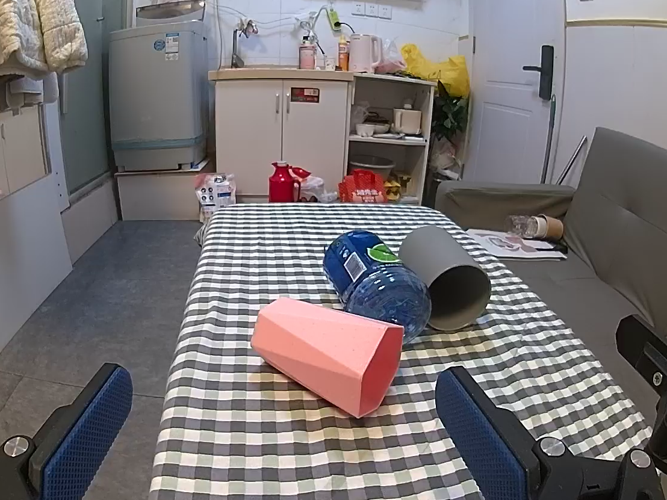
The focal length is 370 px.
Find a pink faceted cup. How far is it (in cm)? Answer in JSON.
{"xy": [327, 355], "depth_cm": 22.3}
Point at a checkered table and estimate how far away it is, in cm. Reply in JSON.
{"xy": [297, 483], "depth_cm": 19.0}
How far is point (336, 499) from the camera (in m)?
0.180
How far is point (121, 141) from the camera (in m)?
1.803
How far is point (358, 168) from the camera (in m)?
2.029
